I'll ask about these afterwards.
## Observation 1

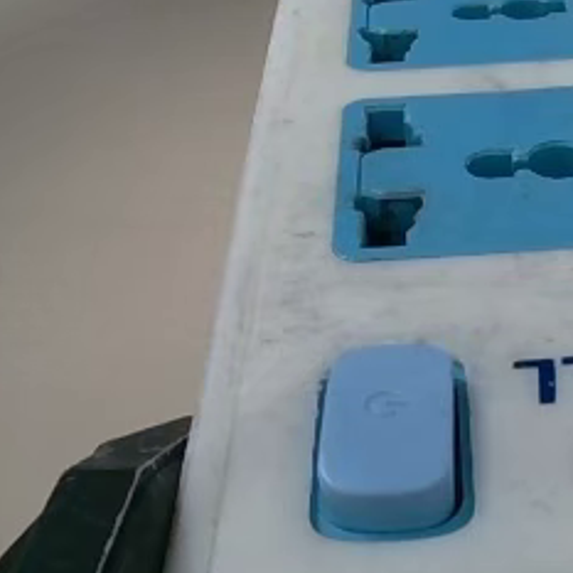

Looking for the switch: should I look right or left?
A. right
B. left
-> A
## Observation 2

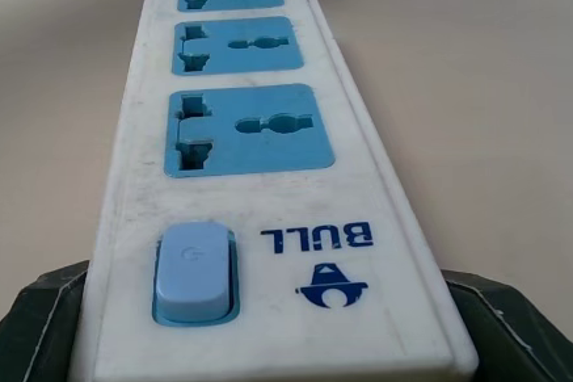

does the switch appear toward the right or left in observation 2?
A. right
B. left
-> B
